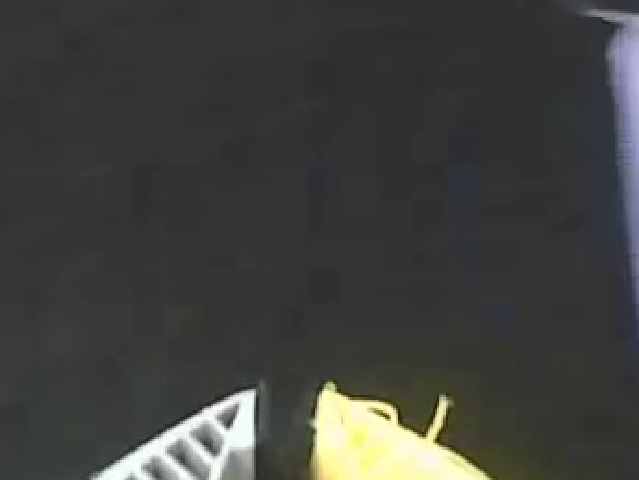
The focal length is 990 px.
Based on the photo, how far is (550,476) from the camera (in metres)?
0.21

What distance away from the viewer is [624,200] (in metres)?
0.25

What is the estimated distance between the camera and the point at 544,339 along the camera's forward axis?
0.23 metres

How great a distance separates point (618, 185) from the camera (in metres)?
0.25

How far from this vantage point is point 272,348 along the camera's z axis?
0.721ft

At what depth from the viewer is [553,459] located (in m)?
0.22
